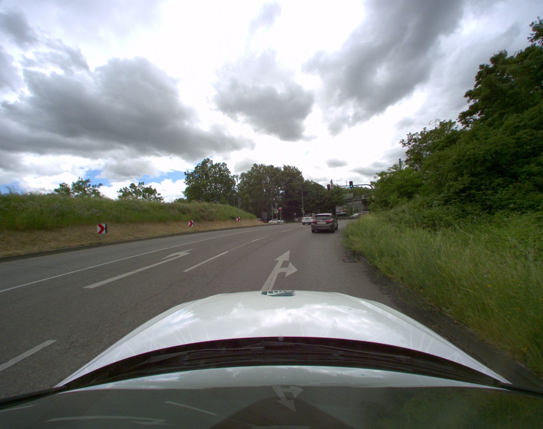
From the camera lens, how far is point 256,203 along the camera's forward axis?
69.2 meters

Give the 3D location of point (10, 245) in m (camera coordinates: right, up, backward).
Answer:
(-11.20, -1.36, -8.59)

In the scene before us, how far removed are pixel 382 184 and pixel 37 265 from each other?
1159 inches

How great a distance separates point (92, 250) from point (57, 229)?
13.1 ft

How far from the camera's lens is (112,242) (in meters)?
10.7

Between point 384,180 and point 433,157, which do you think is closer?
point 433,157

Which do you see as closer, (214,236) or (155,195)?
(214,236)

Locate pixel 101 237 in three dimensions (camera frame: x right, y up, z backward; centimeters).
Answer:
(-1041, -140, -1215)

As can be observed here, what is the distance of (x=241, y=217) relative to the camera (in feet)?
102

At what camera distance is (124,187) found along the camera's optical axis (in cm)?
3663

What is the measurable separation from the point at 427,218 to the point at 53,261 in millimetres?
13799

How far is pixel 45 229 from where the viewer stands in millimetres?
10355

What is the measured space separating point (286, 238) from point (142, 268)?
27.1 feet

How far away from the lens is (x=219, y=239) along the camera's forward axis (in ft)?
40.9

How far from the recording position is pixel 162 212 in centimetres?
1929

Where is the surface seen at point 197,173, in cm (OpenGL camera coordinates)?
(-1990, 992, -5165)

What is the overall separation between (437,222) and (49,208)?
19.6 m

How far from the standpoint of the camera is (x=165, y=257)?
7417 mm

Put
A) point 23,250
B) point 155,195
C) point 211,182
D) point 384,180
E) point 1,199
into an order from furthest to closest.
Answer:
point 211,182 > point 155,195 > point 384,180 > point 1,199 > point 23,250

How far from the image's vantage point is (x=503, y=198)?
26.2ft

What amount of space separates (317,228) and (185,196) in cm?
4263

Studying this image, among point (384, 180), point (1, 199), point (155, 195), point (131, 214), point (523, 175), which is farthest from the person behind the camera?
point (155, 195)
